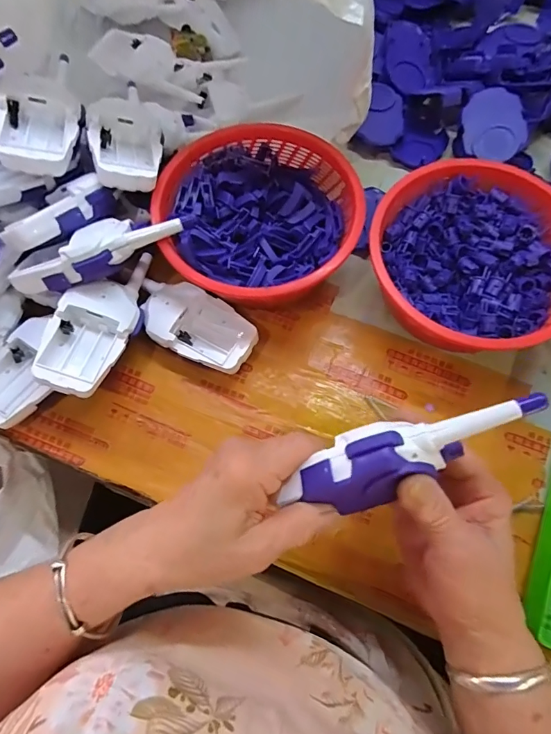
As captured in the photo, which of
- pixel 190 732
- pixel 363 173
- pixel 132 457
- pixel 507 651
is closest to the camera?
pixel 190 732

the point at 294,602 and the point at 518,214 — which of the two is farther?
the point at 518,214

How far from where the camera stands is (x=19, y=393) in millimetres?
380

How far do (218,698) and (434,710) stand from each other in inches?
8.33

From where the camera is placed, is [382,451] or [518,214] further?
[518,214]

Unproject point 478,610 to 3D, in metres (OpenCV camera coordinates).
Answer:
(0.118, 0.141, 0.249)

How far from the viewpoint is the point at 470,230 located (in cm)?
39.0

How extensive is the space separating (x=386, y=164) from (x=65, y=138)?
0.336m

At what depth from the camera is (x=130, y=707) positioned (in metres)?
0.204

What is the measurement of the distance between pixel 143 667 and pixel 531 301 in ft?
1.260

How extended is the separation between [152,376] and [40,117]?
244mm

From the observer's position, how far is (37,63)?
1.493ft

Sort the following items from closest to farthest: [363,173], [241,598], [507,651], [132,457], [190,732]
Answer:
[190,732], [507,651], [241,598], [132,457], [363,173]

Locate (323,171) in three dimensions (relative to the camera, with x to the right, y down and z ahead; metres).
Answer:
(0.046, -0.190, 0.416)

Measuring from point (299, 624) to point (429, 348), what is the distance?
10.43 inches

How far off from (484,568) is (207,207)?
0.349 meters

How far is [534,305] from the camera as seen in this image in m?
0.362

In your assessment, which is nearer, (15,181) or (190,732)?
(190,732)

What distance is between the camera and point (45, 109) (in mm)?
368

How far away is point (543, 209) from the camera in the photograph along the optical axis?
0.384 metres

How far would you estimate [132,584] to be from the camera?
23.4cm

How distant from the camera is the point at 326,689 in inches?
10.60

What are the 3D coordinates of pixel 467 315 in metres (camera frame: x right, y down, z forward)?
(0.166, -0.045, 0.370)
